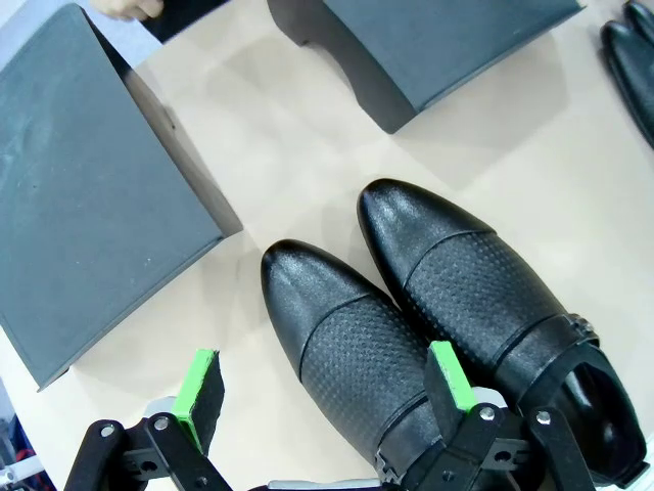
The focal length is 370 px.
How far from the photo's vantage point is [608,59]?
25.9 centimetres

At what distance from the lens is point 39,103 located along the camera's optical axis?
20.3cm

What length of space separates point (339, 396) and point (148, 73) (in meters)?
0.339

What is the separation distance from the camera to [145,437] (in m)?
0.085

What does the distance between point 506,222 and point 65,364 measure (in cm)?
35.2

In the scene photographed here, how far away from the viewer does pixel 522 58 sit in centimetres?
27.2

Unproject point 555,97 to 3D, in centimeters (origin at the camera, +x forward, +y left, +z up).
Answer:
(26.6, -20.4, 13.6)

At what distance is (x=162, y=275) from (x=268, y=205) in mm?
98

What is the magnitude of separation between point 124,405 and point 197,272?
14.0 cm

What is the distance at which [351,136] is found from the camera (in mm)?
279

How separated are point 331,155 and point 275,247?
3.41 inches

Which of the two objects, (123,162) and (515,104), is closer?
(123,162)

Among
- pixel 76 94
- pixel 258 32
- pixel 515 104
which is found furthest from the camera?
pixel 258 32

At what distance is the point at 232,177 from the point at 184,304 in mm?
108

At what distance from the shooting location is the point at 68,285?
0.218 meters

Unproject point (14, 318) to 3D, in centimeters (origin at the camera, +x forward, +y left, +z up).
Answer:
(21.8, 24.9, -5.4)

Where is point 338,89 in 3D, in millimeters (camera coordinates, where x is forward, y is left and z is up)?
(286, -10, 133)

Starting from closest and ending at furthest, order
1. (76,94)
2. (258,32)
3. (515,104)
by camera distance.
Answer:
(76,94)
(515,104)
(258,32)

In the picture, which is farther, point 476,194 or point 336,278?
point 476,194

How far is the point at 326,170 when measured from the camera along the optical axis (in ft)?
0.911

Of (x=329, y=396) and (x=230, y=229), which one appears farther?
(x=230, y=229)

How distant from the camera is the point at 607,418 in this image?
0.460 ft

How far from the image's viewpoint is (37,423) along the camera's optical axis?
27.6 centimetres
